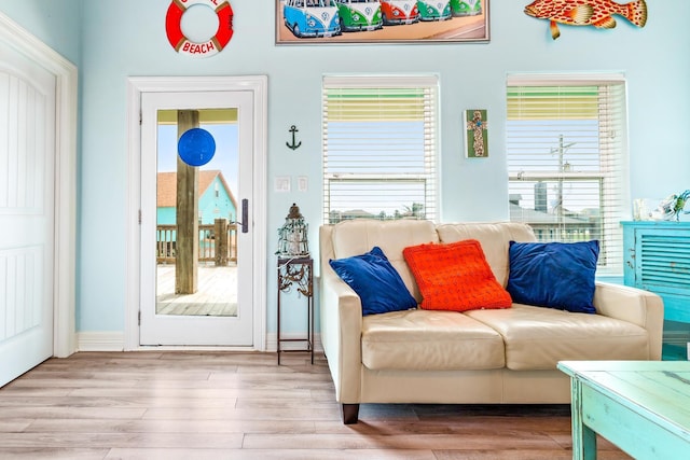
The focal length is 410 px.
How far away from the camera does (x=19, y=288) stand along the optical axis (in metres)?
2.53

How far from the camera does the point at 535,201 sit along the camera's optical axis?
315cm

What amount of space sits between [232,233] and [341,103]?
50.5 inches

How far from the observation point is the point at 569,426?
1.91 meters

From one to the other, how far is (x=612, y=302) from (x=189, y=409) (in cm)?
225

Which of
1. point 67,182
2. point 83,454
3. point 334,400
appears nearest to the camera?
point 83,454

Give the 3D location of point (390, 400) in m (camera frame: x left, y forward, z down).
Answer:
(-0.21, 1.91, 0.79)

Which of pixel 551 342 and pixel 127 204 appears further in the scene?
pixel 127 204

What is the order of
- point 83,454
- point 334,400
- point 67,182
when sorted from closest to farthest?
1. point 83,454
2. point 334,400
3. point 67,182

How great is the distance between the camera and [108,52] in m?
3.05

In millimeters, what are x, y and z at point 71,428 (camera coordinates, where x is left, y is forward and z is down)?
(1242, 1861, 901)

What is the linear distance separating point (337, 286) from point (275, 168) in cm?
126

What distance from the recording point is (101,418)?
1954mm

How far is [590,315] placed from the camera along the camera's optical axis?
7.10ft

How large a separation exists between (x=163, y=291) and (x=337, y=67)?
213 centimetres

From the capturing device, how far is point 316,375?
2539 millimetres

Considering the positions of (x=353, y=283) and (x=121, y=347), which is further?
(x=121, y=347)

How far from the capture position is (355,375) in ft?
6.20

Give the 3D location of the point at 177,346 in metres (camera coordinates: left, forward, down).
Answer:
(1.24, 3.03, 0.86)

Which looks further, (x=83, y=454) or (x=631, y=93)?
(x=631, y=93)

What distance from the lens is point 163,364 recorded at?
272cm

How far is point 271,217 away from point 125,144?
1.20 m

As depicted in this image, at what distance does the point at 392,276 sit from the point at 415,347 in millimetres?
595
